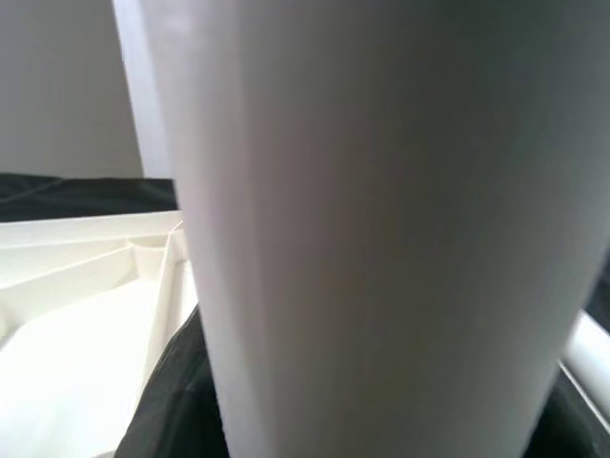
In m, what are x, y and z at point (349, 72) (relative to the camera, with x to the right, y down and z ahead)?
(0.005, -0.016, 0.041)

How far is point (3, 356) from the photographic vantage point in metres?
0.246

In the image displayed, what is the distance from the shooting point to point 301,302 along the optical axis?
2.07 inches

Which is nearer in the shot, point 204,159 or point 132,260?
point 204,159

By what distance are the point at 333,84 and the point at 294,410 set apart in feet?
0.159

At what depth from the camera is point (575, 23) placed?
4.1 centimetres

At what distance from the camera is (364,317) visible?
0.171ft

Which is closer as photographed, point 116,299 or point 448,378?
point 448,378

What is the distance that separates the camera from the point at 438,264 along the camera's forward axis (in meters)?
0.050

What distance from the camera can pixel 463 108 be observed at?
42 millimetres

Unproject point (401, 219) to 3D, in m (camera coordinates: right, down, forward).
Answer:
(0.012, 0.000, 0.047)

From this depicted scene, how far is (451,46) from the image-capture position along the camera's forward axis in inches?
1.56

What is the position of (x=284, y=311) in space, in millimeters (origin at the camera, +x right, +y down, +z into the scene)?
(-3, 12, 54)

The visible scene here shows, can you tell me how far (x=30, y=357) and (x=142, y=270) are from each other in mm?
90

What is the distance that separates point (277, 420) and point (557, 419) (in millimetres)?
45

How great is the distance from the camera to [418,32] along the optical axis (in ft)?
0.127

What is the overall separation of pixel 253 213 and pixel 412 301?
0.079ft

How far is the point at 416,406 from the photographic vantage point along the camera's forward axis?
2.33 inches

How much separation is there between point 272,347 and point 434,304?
0.078 ft

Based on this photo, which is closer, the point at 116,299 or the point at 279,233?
the point at 279,233

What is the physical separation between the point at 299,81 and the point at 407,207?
0.062 feet
